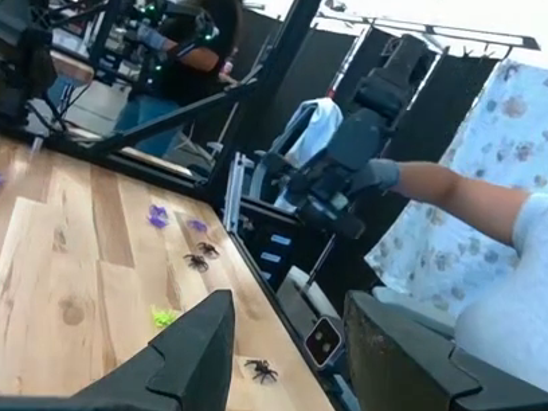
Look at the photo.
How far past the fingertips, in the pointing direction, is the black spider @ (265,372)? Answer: 264 millimetres
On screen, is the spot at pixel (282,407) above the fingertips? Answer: no
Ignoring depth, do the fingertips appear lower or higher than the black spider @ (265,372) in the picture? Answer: higher
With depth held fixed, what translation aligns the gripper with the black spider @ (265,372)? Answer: left: 0 millimetres / down: 219 millimetres
